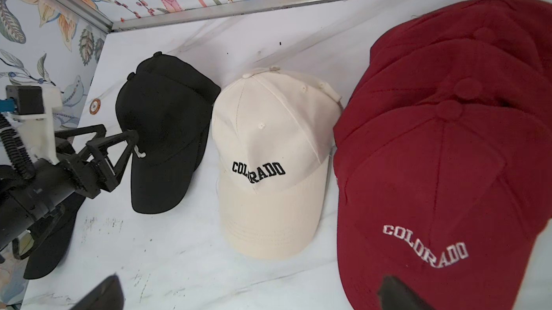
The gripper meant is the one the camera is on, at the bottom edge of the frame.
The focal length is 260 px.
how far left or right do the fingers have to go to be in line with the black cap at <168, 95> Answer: 14.4 centimetres left.
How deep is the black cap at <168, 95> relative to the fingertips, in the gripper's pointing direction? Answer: 37.8 centimetres.
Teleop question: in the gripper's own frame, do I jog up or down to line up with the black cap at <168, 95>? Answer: Down.
